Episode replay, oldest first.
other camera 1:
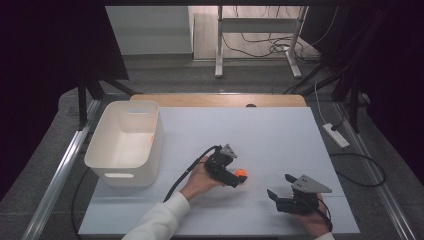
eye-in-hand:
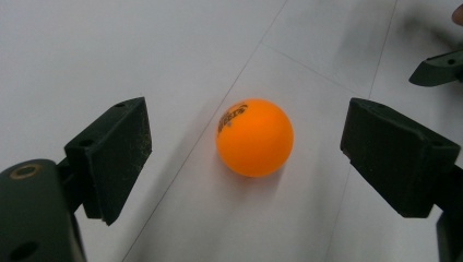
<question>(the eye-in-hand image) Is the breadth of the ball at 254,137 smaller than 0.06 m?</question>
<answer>yes</answer>
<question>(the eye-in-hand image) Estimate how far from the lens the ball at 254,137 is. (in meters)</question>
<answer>0.106</answer>
